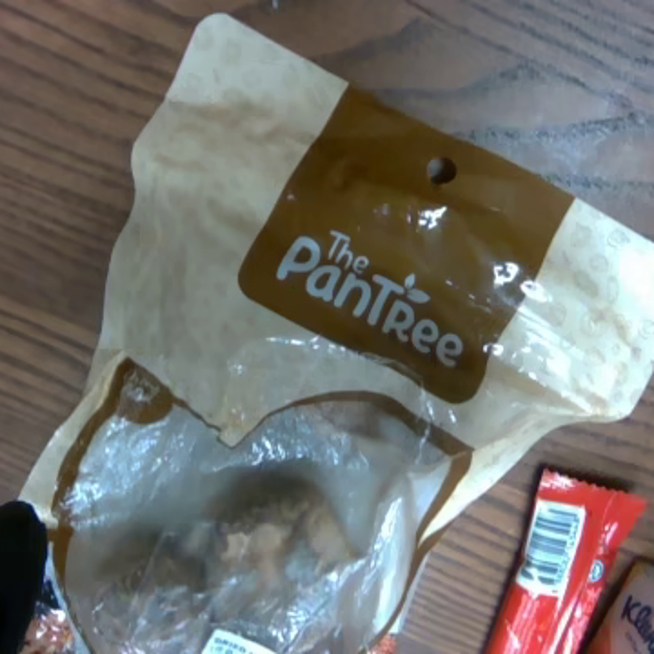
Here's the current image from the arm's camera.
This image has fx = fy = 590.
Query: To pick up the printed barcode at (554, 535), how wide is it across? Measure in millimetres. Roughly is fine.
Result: 15 millimetres
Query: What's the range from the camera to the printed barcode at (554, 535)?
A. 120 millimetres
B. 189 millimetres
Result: B
